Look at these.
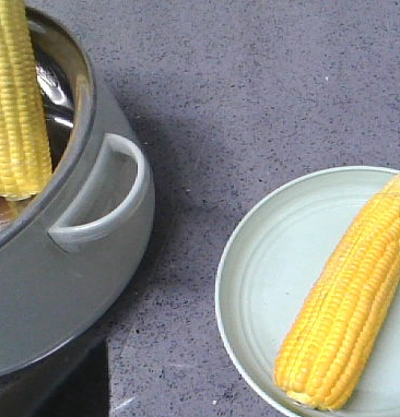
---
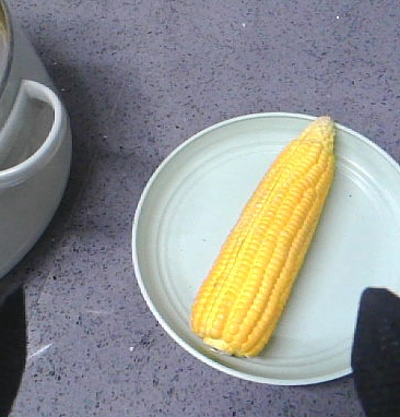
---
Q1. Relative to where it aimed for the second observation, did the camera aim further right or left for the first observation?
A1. left

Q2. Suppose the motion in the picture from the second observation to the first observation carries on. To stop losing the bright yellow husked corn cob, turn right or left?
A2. right

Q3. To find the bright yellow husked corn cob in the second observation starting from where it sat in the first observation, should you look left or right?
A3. left

